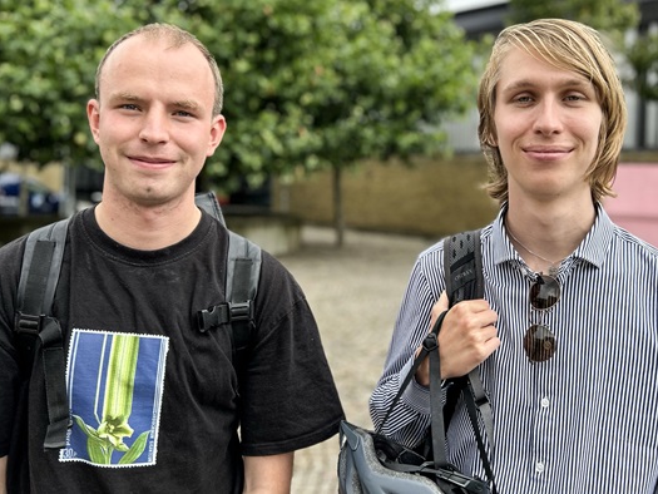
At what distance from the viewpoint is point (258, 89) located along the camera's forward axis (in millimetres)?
14409

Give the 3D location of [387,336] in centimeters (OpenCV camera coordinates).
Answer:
(64, 98, 981)

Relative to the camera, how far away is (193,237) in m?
2.05

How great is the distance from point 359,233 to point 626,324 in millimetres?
22588

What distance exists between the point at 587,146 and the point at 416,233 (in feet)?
69.2

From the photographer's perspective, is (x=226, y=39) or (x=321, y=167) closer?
(x=226, y=39)

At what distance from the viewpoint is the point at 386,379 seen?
2128 millimetres

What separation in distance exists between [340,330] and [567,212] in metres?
8.33

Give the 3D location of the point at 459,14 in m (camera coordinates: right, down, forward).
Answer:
(3.18, -5.66, 21.88)

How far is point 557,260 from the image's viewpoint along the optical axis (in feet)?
6.49

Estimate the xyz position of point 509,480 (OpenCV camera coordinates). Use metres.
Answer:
(0.38, 0.50, 1.91)

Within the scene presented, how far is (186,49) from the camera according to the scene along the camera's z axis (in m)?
1.99

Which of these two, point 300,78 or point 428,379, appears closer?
point 428,379

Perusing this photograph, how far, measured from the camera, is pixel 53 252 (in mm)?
1984

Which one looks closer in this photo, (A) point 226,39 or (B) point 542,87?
(B) point 542,87

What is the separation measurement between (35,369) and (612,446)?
123 cm

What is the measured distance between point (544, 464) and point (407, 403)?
1.06ft

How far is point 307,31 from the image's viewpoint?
14.3m

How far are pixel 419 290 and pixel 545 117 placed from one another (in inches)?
19.7

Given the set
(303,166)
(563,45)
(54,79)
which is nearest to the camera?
(563,45)

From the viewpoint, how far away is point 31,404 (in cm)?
194

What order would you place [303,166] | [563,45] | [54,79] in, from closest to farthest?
[563,45], [54,79], [303,166]

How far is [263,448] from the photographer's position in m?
2.07
